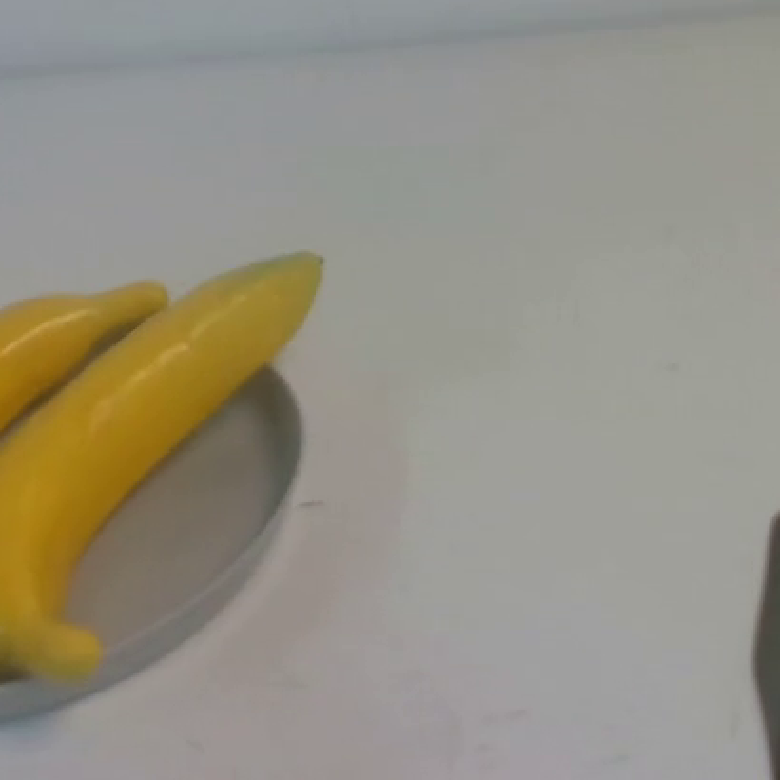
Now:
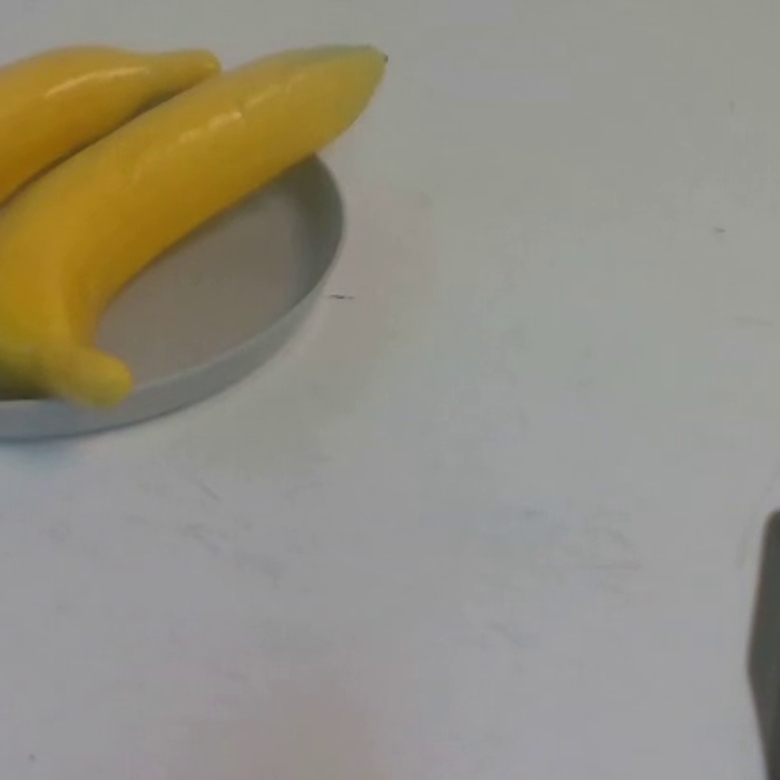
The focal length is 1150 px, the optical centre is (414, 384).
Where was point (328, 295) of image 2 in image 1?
[297, 506]
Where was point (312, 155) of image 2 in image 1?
[265, 365]
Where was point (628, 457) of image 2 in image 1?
[612, 632]
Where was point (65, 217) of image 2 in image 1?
[24, 486]
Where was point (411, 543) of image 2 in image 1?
[404, 766]
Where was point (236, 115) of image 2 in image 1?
[183, 346]
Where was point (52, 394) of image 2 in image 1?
[27, 674]
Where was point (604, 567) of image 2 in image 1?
[601, 761]
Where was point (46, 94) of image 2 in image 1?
[0, 355]
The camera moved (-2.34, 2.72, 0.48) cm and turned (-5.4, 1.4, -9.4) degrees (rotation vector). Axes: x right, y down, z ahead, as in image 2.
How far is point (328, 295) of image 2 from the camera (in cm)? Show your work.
Same point in image 1: (297, 506)
Lens distortion: small
With the camera's turn undone = (297, 506) rotated by (5.4, -1.4, 9.4) degrees = (260, 375)
Disparity in y = 375 - 295 = 80 px
Pixels from centre = 375 - 384 = -9 px
Depth = (focal length · move down - pixels from centre · move ahead) / disparity = (1150 · 2.72 - (-9) · 0.48) / 80 = (3128 - (-4.32)) / 80 = 3132.32 / 80 = 39.2 cm
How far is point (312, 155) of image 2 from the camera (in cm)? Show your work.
Same point in image 1: (265, 365)
Lens distortion: small
With the camera's turn undone = (265, 365) rotated by (5.4, -1.4, 9.4) degrees = (249, 230)
Disparity in y = 230 - 155 = 75 px
Pixels from centre = 230 - 384 = -154 px
Depth = (focal length · move down - pixels from centre · move ahead) / disparity = (1150 · 2.72 - (-154) · 0.48) / 75 = (3128 - (-73.92)) / 75 = 3201.92 / 75 = 42.7 cm
